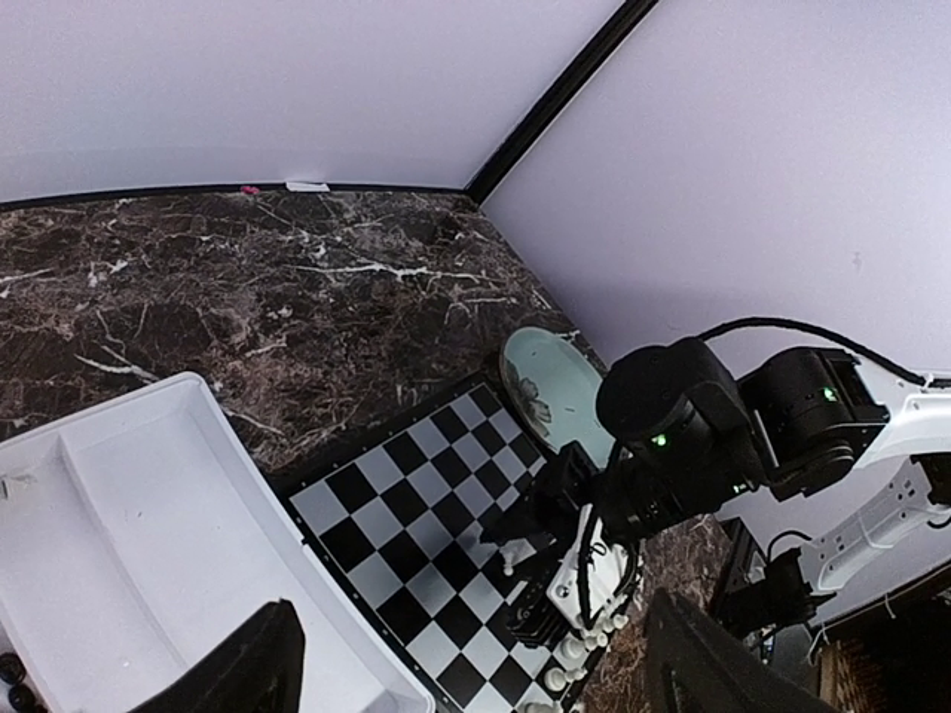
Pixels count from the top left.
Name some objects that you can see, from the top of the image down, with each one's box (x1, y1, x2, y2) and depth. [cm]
- white plastic tray: [0, 374, 434, 713], 25.8 cm
- black and white chessboard: [284, 377, 584, 713], 36.7 cm

